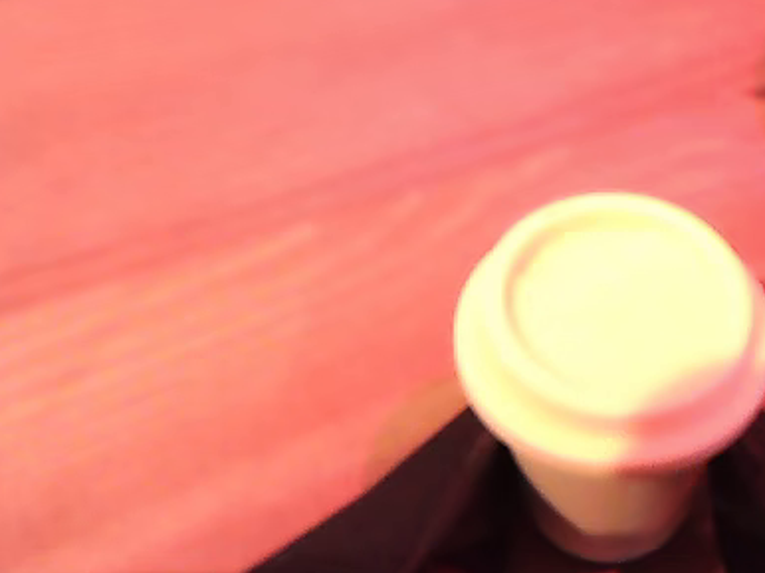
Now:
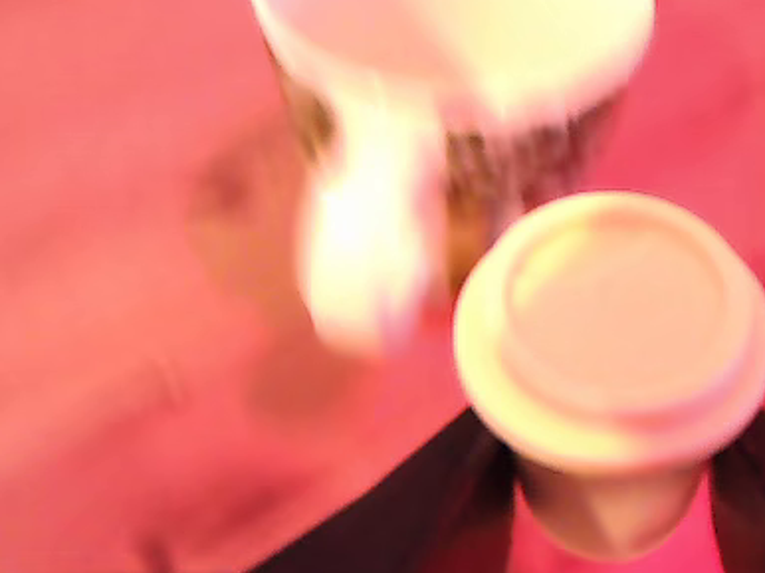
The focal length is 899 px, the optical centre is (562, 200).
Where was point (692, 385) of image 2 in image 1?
moved
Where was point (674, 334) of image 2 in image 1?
moved
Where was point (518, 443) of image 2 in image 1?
moved
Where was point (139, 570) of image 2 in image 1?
out of view
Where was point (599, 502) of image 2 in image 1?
moved
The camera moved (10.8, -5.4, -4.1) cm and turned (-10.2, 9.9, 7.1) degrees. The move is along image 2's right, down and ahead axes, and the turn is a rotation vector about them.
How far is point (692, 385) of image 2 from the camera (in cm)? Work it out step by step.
Same point in image 1: it moved, so can't triangulate
Depth ≈ 9.1 cm
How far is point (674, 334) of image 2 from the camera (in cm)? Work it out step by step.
Same point in image 1: it moved, so can't triangulate
Depth ≈ 9.5 cm
